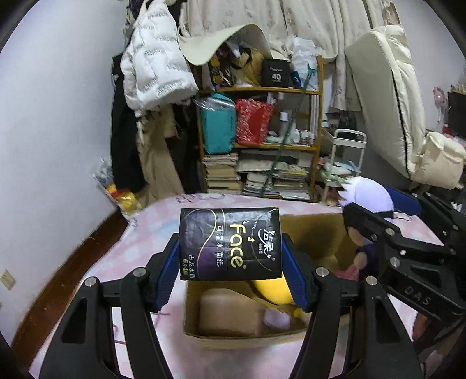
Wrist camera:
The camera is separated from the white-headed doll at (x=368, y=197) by 11.7 centimetres.
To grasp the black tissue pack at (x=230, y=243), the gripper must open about 4.4 centimetres.
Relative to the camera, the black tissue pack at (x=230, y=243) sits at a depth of 10.2 centimetres.
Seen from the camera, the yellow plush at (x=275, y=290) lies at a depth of 20.4 centimetres.
